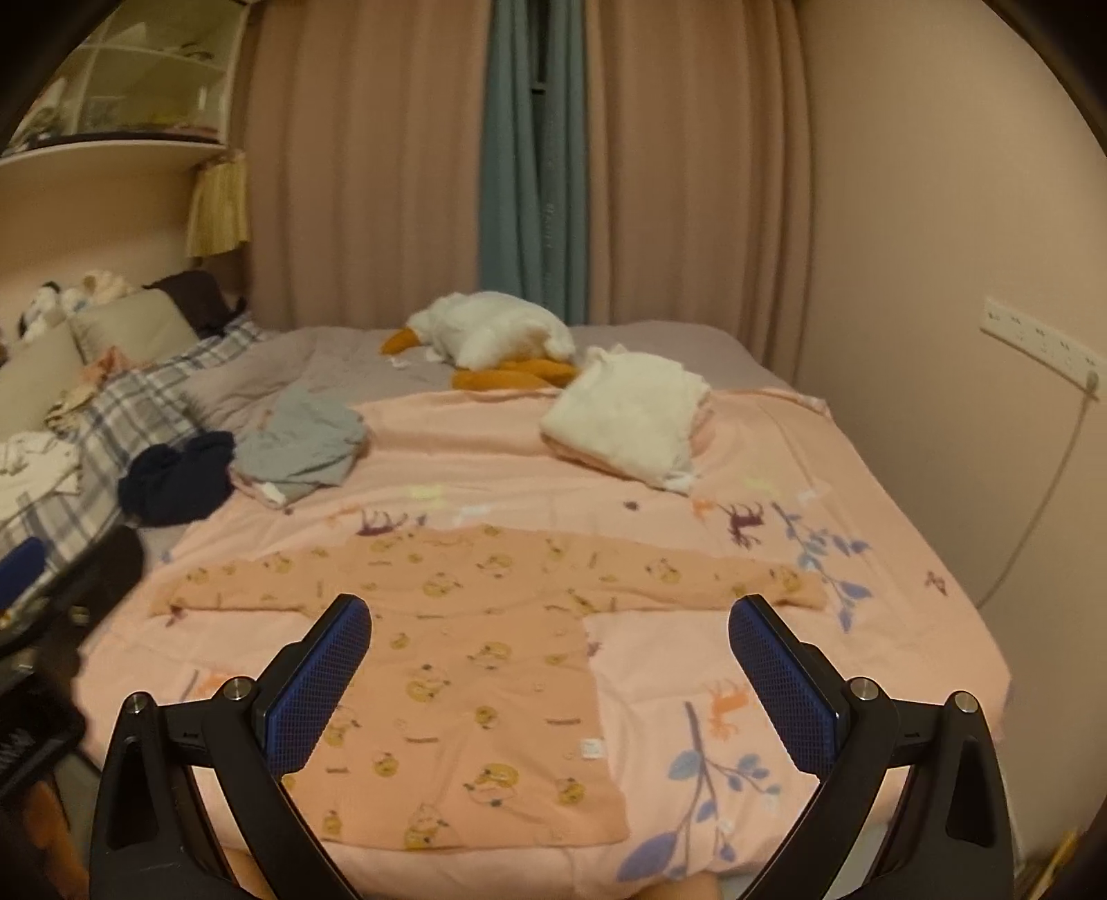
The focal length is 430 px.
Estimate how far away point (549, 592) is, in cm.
51.7
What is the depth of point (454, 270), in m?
1.35
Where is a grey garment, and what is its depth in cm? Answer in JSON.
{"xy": [309, 442], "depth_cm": 73.5}
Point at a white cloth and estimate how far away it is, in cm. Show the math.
Pixel: (628, 414)
Edges: (565, 389), (691, 434)
Span in the image = √((691 - 565)² + (434 - 389)²) = 134 px
Actual span ≈ 24.1 cm
Distance = focal length × actual span / span in the image = 430 × 24.1 / 134 = 77.3 cm
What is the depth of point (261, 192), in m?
1.06
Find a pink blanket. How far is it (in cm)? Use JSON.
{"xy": [712, 788], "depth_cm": 28.8}
